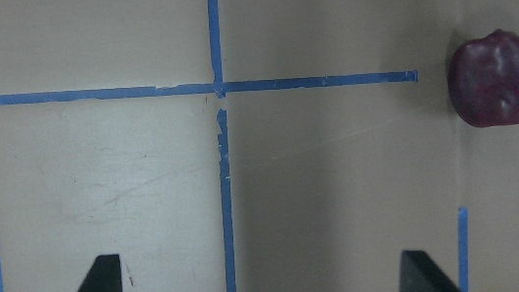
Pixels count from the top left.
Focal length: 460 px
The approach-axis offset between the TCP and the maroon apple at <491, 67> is 25.0 cm.
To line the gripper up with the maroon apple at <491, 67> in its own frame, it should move 22.2 cm right and 5.7 cm up.
